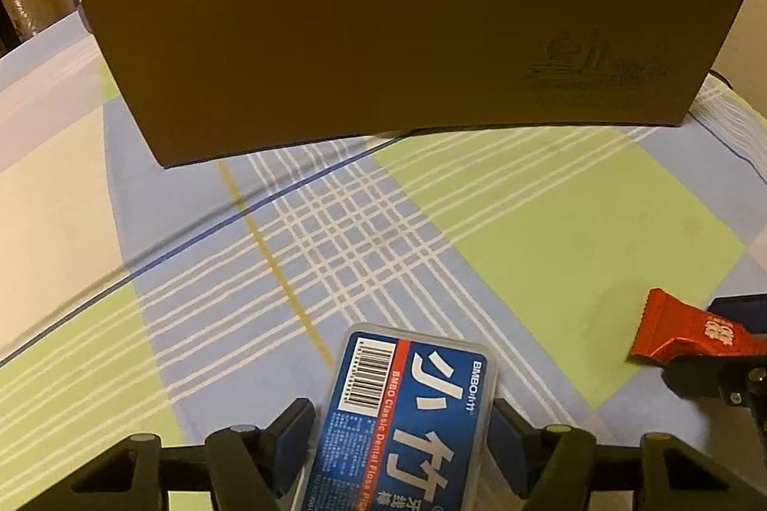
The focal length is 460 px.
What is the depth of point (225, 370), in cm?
18.4
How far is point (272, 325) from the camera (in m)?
0.194
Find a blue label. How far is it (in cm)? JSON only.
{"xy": [407, 417], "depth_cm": 13.8}
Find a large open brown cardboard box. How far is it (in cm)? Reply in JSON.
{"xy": [413, 48], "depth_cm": 19.6}
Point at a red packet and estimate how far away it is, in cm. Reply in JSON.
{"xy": [684, 331], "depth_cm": 16.2}
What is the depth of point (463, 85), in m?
0.220
